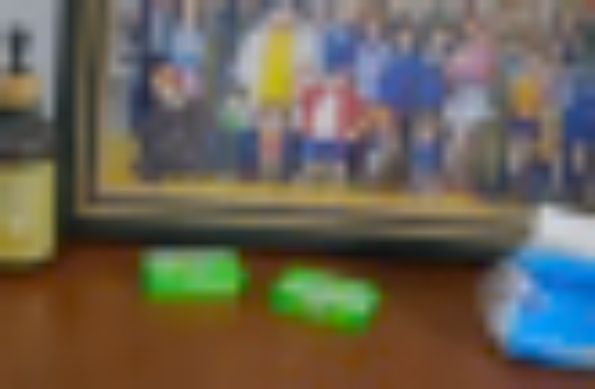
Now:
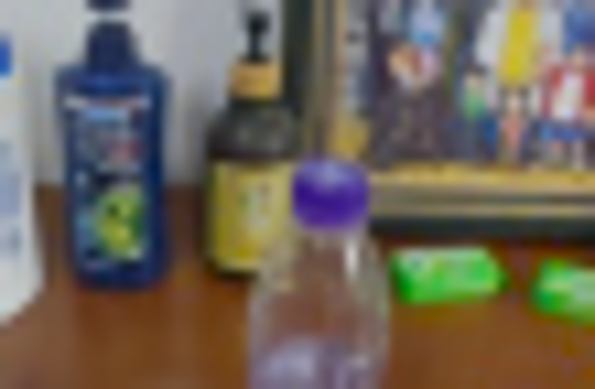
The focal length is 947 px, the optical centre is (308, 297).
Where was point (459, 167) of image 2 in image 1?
[223, 180]
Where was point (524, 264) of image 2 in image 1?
[267, 267]
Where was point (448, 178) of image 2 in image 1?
[213, 190]
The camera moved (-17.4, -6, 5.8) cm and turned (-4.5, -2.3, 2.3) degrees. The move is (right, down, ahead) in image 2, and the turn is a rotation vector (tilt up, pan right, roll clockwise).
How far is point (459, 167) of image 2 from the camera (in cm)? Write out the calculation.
Same point in image 1: (223, 180)
Lens distortion: small
With the camera's turn undone = (223, 180) rotated by (4.5, 2.3, -2.3) degrees = (254, 107)
Shift in x = 254 - 459 = -205 px
Pixels from centre = 254 - 308 = -54 px
Depth = (focal length * move right - pixels from centre * move ahead) / shift = (947 * (-17.4) - (-54) * 5.8) / (-205) = (-16477.8 - (-313.2)) / (-205) = -16164.6 / (-205) = 78.9 cm
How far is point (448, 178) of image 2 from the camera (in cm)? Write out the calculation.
Same point in image 1: (213, 190)
Lens distortion: small
With the camera's turn undone = (213, 190) rotated by (4.5, 2.3, -2.3) degrees = (245, 118)
Shift in x = 245 - 448 = -203 px
Pixels from centre = 245 - 308 = -63 px
Depth = (focal length * move right - pixels from centre * move ahead) / shift = (947 * (-17.4) - (-63) * 5.8) / (-203) = (-16477.8 - (-365.4)) / (-203) = -16112.4 / (-203) = 79.4 cm
